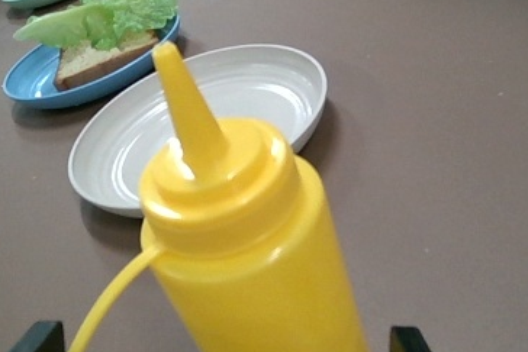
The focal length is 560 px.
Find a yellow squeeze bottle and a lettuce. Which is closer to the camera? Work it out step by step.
Yellow squeeze bottle: pixel (247, 265), depth ≈ 13.1 cm
Lettuce: pixel (144, 2), depth ≈ 59.6 cm
Compare the depths: 13.1 < 59.6
Closer: yellow squeeze bottle
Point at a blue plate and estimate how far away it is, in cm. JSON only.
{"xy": [28, 84], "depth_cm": 59.3}
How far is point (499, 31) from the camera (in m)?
0.435
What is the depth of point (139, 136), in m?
0.447
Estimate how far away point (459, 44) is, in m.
0.437
